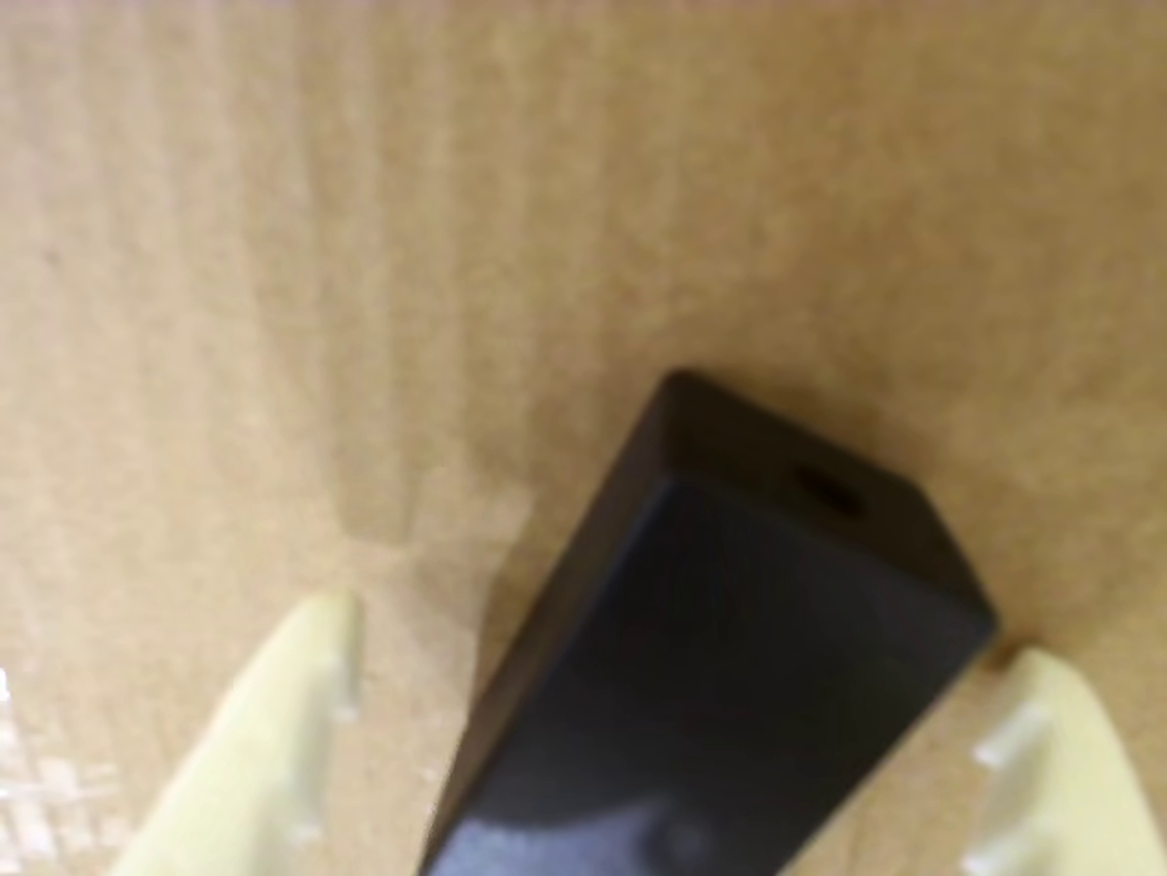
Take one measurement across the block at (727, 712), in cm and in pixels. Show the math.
Real span ≈ 2.6 cm
Edges: (538, 604), (856, 787)
Apparent span = sqrt((856 - 538)^2 + (787 - 604)^2) = 367 px
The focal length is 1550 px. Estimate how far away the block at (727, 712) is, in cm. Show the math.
Depth = focal length * real span / apparent span = 1550 * 2.6 / 367 = 11.0 cm
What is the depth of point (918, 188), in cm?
10.3
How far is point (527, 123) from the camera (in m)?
0.104
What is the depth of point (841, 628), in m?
0.100
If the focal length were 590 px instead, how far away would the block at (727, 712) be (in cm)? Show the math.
Depth = focal length * real span / apparent span = 590 * 2.6 / 367 = 4.2 cm
